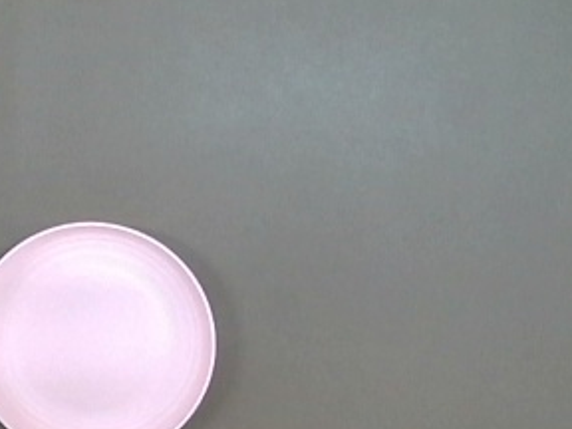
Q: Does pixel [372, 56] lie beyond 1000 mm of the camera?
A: No
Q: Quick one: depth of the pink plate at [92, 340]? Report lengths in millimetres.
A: The camera is 611 mm from the pink plate at [92, 340].
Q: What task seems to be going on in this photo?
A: No task is clearly under way, though the setup may be for handling a plate or placing something on it.
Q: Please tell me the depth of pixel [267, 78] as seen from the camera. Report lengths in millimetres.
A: 631 mm.
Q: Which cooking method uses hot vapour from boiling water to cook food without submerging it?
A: Steaming
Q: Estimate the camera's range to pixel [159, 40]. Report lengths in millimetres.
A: That's 617 mm.
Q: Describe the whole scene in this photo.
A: A round, pale pink plate rests on a plain grey surface in the lower left corner, partly cut off by the edges of the view. The plate looks empty, and the rest of the surface is bare.
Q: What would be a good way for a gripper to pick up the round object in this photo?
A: Grip it by its rim
